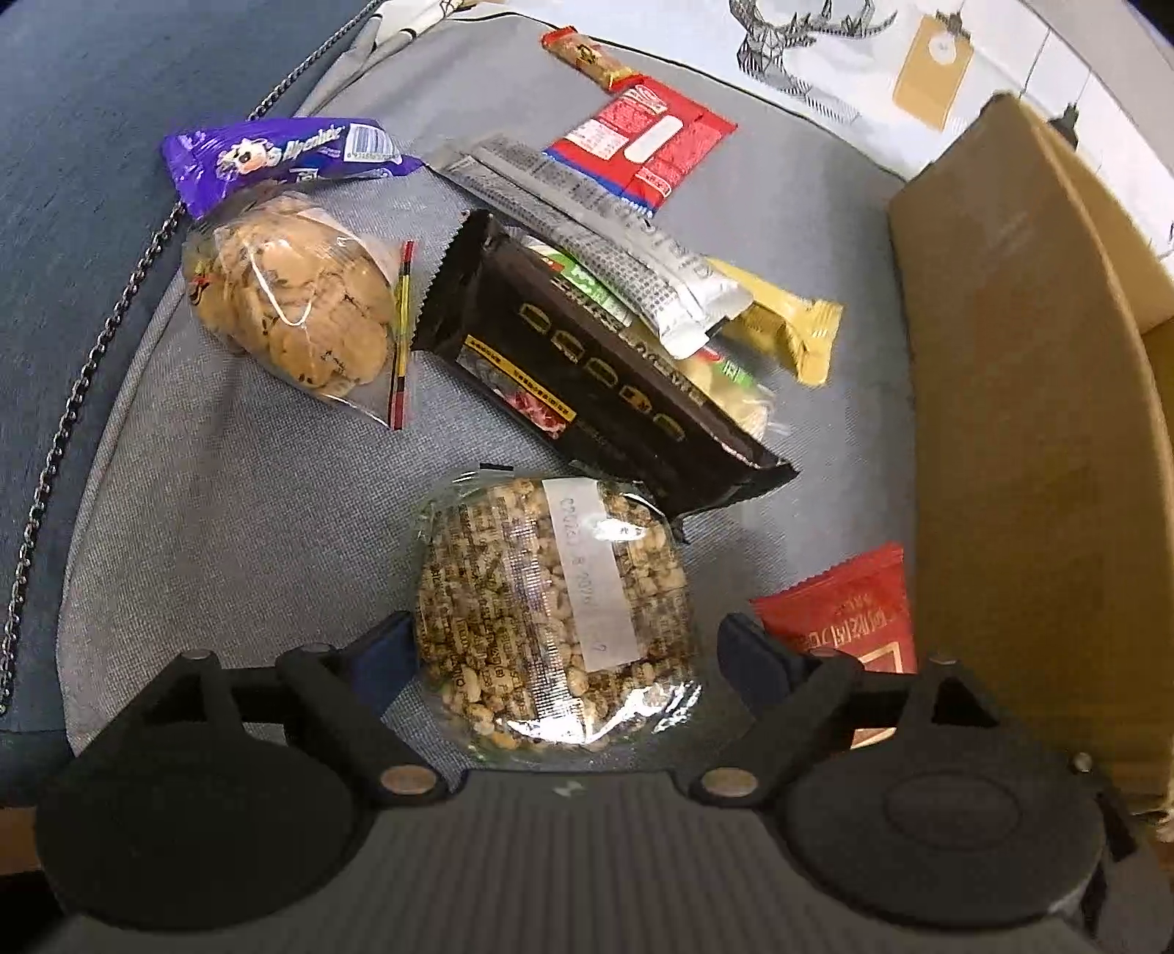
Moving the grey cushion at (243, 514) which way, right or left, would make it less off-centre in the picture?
Right.
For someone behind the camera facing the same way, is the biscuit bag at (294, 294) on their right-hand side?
No.
